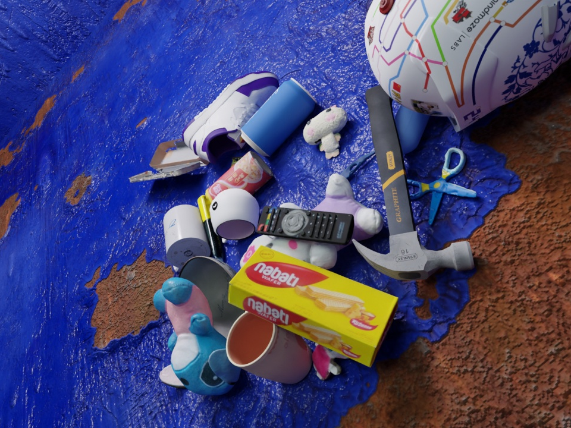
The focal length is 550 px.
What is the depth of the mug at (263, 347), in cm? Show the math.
Opposite edges: (228, 332), (310, 370)
Real size ≈ 12.5 cm
Size in pixels = √((310 - 228)² + (370 - 332)²) = 90 px
Depth = focal length × real size / size in pixels = 550 × 12.5 / 90 = 76.4 cm
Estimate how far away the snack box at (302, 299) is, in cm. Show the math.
Opposite edges: (238, 271), (385, 333)
Real size ≈ 20.6 cm
Size in pixels = √((385 - 238)² + (333 - 271)²) = 160 px
Depth = focal length × real size / size in pixels = 550 × 20.6 / 160 = 70.8 cm
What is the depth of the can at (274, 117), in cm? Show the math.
Opposite edges: (305, 89), (251, 147)
Real size ≈ 15.4 cm
Size in pixels = √((305 - 251)² + (147 - 89)²) = 79 px
Depth = focal length × real size / size in pixels = 550 × 15.4 / 79 = 107.2 cm
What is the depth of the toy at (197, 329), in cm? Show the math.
Opposite edges: (168, 279), (223, 394)
Real size ≈ 20.0 cm
Size in pixels = √((223 - 168)² + (394 - 279)²) = 127 px
Depth = focal length × real size / size in pixels = 550 × 20.0 / 127 = 86.6 cm
